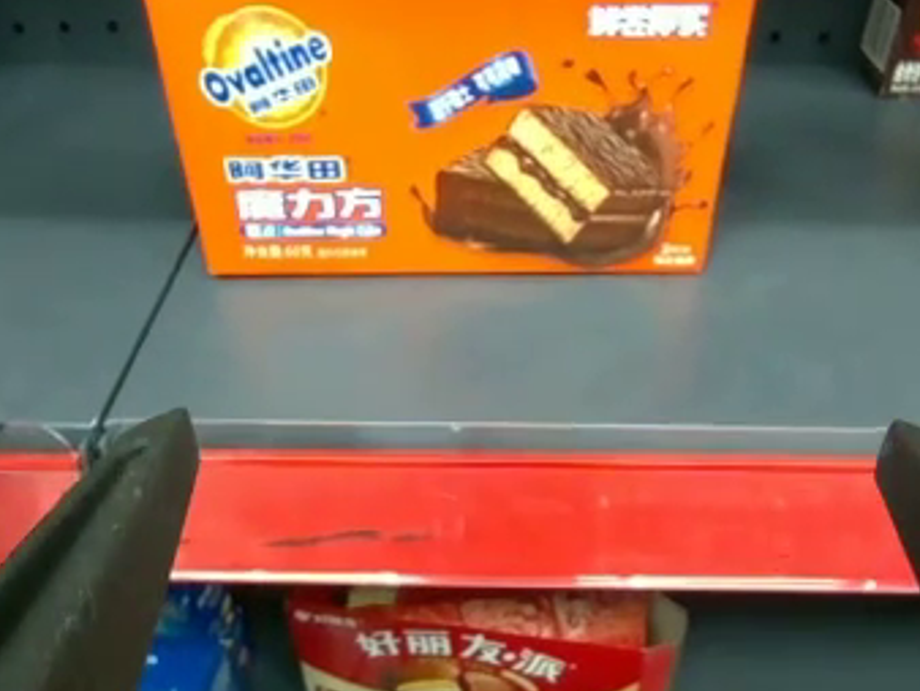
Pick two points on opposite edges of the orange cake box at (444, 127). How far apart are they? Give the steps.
True size ≈ 18.1 cm
Edge pixels: (175, 127), (728, 127)
Size in pixels = 728 - 175 = 553 px
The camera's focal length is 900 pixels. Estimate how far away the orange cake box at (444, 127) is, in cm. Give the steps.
Distance from the camera = focal length × true size / size in pixels = 900 × 18.1 / 553 = 29.5 cm
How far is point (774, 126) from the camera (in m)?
0.428
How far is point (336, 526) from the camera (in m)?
0.266
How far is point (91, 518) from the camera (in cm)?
9.8
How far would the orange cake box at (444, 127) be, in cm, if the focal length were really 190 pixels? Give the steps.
Distance from the camera = focal length × true size / size in pixels = 190 × 18.1 / 553 = 6.2 cm
